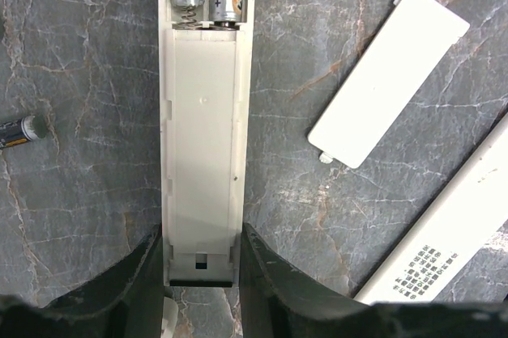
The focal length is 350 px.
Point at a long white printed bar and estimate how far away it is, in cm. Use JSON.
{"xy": [421, 30], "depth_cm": 11.9}
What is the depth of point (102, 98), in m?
0.137
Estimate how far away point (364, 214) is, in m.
0.146
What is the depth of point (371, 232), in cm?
14.8
